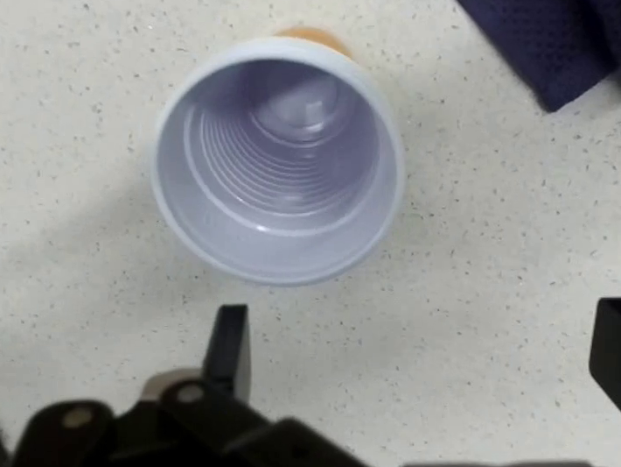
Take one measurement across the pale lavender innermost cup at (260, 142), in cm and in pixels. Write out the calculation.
Actual span ≈ 10.1 cm
Endpoints: (206, 63), (348, 268)
Span in the image = sqrt((348 - 206)^2 + (268 - 63)^2) = 249 px
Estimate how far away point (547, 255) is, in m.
0.385
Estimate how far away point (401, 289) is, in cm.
40.2
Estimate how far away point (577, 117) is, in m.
0.350
